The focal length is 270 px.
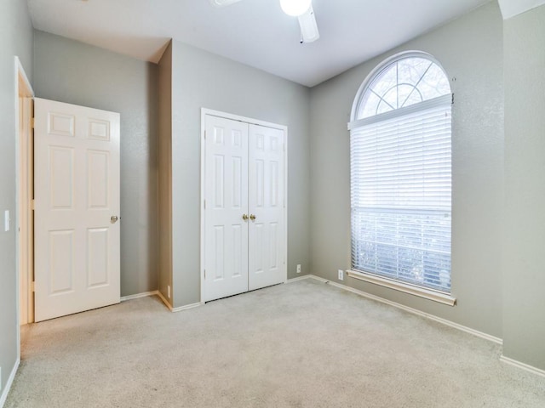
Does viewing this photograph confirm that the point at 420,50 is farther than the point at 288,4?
Yes

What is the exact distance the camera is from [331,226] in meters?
3.69

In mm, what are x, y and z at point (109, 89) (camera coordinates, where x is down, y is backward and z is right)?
(-1290, -3006, -1837)

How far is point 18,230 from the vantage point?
1922 millimetres

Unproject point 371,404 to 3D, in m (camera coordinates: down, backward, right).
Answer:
(1.15, -1.53, 0.57)

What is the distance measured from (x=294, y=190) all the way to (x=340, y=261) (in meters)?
1.17

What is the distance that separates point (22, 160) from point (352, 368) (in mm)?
3307

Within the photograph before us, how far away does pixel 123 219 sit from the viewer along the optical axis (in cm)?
310

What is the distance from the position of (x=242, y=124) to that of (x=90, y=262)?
2.27 meters

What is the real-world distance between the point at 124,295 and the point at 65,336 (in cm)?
84

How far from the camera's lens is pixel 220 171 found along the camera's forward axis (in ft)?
10.3

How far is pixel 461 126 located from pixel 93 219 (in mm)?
3705

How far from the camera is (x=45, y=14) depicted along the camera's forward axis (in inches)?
94.3

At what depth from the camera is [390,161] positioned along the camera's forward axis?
2980 mm

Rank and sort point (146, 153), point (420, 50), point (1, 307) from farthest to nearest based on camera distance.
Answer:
point (146, 153) > point (420, 50) > point (1, 307)

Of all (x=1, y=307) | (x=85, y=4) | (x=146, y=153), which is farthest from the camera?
(x=146, y=153)

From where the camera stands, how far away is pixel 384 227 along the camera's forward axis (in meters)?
3.06

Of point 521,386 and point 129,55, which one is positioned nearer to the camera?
point 521,386

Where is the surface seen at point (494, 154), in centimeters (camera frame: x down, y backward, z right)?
(-41, -222, 185)

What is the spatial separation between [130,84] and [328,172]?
269cm

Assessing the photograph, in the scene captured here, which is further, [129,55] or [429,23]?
[129,55]

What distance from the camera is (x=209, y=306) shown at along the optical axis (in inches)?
115

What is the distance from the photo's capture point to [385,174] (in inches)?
119
